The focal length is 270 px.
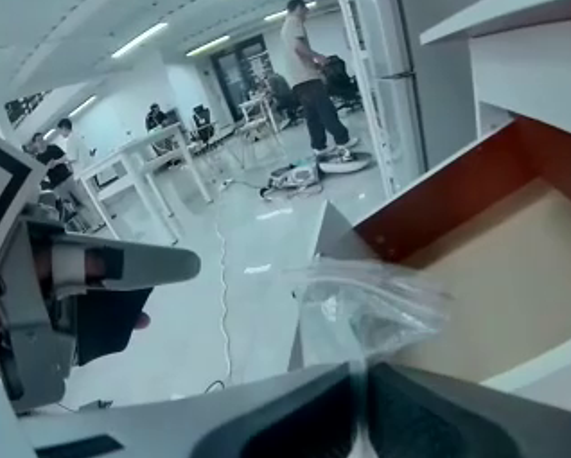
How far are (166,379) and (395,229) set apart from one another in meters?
1.08

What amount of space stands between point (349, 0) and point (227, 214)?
5.624 ft

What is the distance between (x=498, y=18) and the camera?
0.10 m

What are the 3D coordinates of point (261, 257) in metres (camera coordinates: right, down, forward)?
(-0.131, 0.151, 1.467)

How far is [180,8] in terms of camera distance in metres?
3.53

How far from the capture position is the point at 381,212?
1.169ft

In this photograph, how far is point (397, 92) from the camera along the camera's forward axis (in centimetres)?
55.0

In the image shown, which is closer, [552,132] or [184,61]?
[552,132]

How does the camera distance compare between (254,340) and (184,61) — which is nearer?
(254,340)

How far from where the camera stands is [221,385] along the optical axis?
2.906ft

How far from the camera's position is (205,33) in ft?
13.72

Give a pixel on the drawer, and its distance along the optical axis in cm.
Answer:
(544,264), 19.1 cm

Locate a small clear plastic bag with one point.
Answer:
(365,297)

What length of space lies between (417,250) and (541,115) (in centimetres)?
26.3

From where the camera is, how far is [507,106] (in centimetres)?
19.4

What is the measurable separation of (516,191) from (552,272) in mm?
150

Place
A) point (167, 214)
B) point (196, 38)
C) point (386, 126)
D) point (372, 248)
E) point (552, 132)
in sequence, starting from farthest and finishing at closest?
1. point (196, 38)
2. point (167, 214)
3. point (386, 126)
4. point (372, 248)
5. point (552, 132)

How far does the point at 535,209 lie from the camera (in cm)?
23.7

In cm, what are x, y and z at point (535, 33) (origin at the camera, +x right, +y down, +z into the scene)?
(16.8, -14.7, 11.3)
